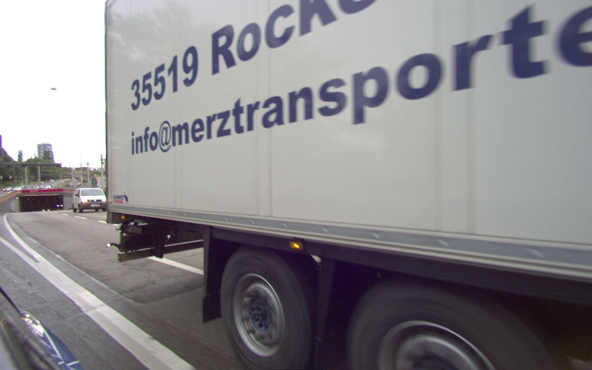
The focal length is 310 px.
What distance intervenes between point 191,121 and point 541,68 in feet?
7.66

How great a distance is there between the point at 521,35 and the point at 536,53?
8 centimetres

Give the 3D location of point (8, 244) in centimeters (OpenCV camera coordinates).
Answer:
(-779, 162, 847)

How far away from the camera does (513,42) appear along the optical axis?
1135 millimetres

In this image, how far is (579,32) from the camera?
3.49 ft

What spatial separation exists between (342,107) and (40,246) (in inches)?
367

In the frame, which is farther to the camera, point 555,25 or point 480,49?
point 480,49

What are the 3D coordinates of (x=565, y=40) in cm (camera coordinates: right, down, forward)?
(96, -49, 107)

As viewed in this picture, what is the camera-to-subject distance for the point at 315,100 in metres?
1.82

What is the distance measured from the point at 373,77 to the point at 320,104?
1.29 feet

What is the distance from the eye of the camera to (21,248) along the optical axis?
7688 mm

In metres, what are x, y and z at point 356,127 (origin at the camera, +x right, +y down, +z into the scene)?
(0.31, -0.27, 1.49)

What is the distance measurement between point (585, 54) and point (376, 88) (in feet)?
2.35

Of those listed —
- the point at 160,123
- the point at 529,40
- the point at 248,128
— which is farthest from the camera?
the point at 160,123

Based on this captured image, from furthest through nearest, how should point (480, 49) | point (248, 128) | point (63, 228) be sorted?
point (63, 228)
point (248, 128)
point (480, 49)

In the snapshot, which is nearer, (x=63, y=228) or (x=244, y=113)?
(x=244, y=113)

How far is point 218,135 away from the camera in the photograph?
257 centimetres

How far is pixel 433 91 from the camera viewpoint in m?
1.29

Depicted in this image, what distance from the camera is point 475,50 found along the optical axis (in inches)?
50.1

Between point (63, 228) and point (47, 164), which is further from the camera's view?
point (47, 164)

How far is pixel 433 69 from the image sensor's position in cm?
140

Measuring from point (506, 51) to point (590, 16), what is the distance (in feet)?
0.79

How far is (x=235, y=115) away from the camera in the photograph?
7.02ft
